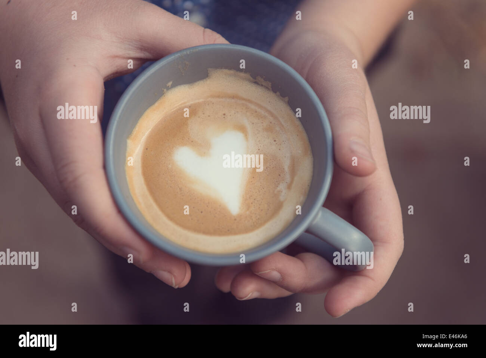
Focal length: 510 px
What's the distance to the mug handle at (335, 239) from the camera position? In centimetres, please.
Roughly 19.1 centimetres
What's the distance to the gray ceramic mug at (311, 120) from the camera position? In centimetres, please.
Roughly 20.6 centimetres
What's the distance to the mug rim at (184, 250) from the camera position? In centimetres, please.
Roughly 18.2 centimetres
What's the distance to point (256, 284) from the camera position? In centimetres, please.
Roughly 23.6 centimetres
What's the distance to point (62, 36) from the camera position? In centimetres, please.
Roughly 21.4 centimetres
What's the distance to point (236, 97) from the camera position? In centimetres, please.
Roughly 22.6 centimetres
